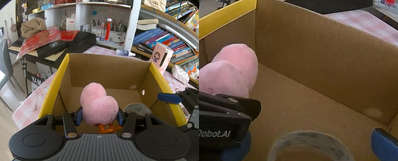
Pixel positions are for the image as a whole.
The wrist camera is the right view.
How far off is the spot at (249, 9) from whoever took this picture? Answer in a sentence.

The estimated depth of the spot at (249, 9) from the camera is 27.4 cm.

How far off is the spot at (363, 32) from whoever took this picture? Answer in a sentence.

The estimated depth of the spot at (363, 32) from the camera is 22.2 cm.

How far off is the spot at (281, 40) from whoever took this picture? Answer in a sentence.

The estimated depth of the spot at (281, 40) from the camera is 29.2 cm.

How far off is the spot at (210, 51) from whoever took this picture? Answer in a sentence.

The estimated depth of the spot at (210, 51) from the camera is 24.5 cm.

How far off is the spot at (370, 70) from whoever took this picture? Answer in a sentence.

The estimated depth of the spot at (370, 70) from the camera is 24.0 cm.

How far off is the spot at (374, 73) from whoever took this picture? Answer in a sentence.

The estimated depth of the spot at (374, 73) from the camera is 23.8 cm.

